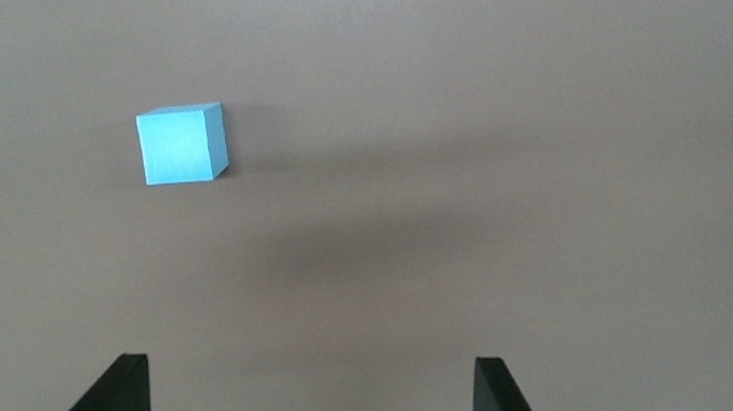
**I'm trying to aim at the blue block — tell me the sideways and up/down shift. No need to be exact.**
134 mm to the left and 53 mm up should do it.

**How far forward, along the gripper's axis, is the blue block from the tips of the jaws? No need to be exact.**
316 mm along the approach axis.

